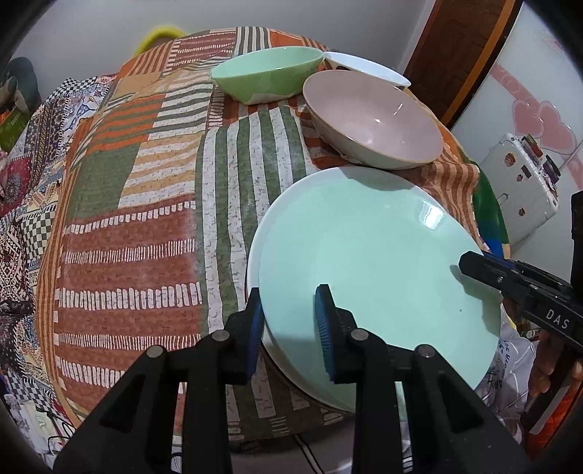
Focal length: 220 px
The distance between the lens and the pink bowl @ <371, 117> is 23 centimeters.
The pink bowl @ <371, 117> and the point at <366, 267> are 19 centimeters apart.
Relative to the camera, the point at <185, 104> sits at a depth of 24 centimeters.
The mint plate @ <371, 263> lies at roughly 14 centimeters from the camera.
